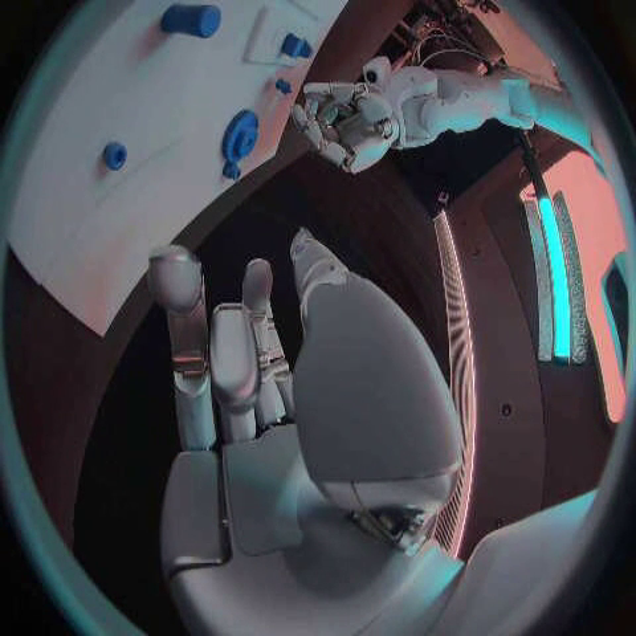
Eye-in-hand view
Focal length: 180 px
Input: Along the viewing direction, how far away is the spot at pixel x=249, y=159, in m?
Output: 0.252
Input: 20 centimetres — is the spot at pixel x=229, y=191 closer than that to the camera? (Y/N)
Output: N.
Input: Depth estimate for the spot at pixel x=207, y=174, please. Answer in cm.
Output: 17.5
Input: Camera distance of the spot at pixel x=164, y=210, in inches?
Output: 5.5
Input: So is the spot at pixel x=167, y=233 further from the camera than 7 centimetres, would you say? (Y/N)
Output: Y.
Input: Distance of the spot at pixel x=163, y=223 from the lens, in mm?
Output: 147
